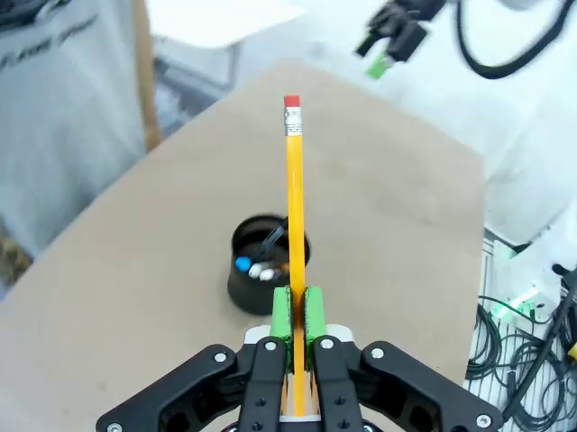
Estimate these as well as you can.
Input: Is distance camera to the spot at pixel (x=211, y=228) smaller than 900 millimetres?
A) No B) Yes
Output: B) Yes
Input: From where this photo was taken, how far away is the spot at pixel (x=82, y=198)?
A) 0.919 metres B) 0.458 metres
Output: B) 0.458 metres
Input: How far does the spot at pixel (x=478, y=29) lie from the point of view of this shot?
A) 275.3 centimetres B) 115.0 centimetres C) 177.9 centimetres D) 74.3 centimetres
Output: B) 115.0 centimetres
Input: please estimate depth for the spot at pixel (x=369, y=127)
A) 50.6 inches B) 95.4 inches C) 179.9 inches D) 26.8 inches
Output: D) 26.8 inches
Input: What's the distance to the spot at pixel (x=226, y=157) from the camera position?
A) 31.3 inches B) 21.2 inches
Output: B) 21.2 inches
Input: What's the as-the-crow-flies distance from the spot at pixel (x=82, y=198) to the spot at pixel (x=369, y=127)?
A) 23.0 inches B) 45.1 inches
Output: A) 23.0 inches
